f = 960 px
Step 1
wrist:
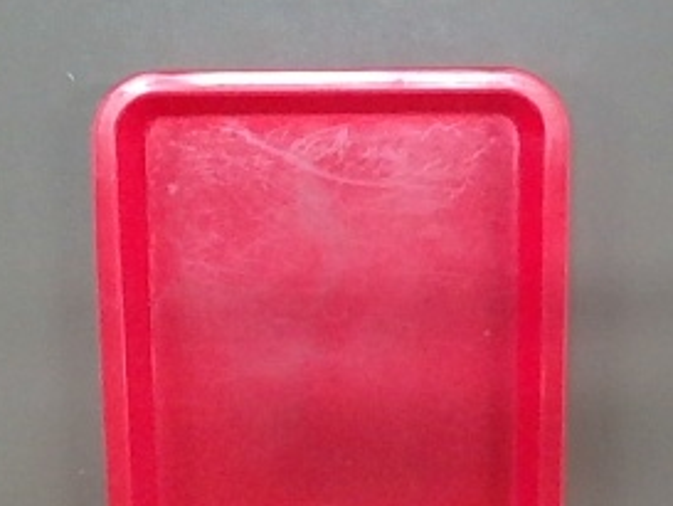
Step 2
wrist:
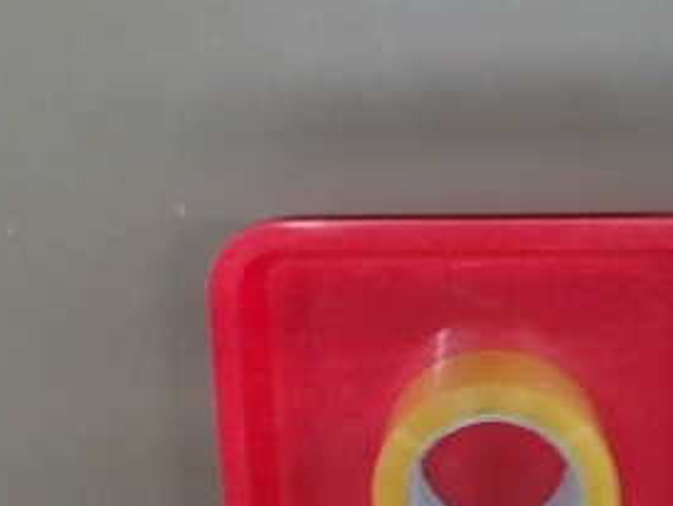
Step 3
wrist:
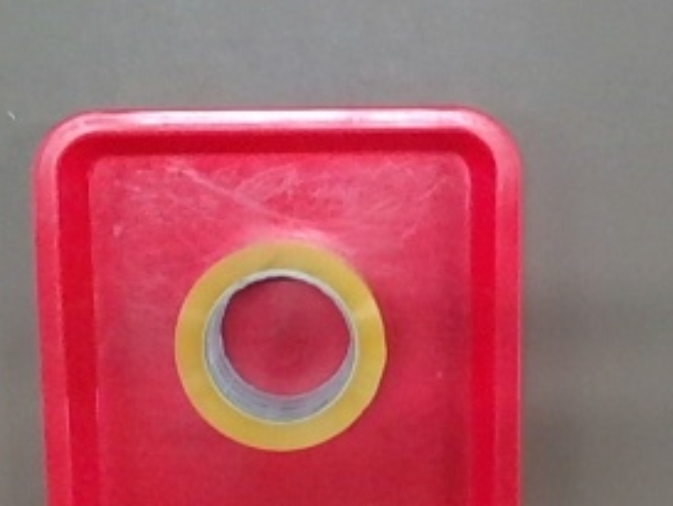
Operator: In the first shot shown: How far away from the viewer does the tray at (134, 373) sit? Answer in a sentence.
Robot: Measured from the camera, the tray at (134, 373) is 56.2 cm away.
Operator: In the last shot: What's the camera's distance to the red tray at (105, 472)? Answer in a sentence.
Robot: In camera coordinates, the red tray at (105, 472) has a depth of 56.6 cm.
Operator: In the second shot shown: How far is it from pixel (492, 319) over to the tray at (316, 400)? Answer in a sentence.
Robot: The estimated distance from the tray at (316, 400) to pixel (492, 319) is 9.9 cm.
